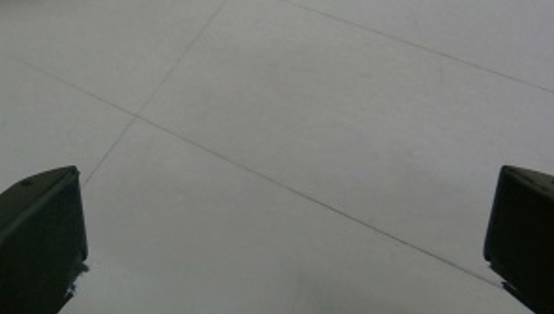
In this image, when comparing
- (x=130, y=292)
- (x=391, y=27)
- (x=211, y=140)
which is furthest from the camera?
(x=391, y=27)

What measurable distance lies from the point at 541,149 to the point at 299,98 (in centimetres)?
10.1

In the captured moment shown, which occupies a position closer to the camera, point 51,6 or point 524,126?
point 524,126

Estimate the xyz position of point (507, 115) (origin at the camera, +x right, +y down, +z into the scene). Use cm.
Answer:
(9.8, -1.8, 18.2)

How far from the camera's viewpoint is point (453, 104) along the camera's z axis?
0.184m

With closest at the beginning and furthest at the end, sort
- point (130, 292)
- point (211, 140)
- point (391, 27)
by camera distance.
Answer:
point (130, 292) < point (211, 140) < point (391, 27)

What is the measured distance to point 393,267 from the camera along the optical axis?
152 millimetres

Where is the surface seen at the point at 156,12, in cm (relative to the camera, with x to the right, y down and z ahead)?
(-6.3, -7.5, 20.7)

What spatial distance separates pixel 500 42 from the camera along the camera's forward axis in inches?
7.91

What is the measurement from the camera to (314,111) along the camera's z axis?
0.595 feet

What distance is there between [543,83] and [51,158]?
219 mm

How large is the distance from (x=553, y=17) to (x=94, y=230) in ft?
0.765

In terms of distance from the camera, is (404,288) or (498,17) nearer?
(404,288)

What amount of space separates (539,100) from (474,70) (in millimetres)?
29

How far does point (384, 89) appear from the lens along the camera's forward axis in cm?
18.7

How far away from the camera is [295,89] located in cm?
18.6

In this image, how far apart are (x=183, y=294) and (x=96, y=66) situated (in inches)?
4.58

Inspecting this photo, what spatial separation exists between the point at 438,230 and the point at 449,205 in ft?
0.038

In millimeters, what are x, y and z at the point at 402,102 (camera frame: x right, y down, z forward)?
(55, -24, 184)

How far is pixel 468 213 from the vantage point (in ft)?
0.531

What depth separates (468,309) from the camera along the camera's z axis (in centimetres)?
14.6

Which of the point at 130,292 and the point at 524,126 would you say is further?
the point at 524,126

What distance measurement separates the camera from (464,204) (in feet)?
0.536
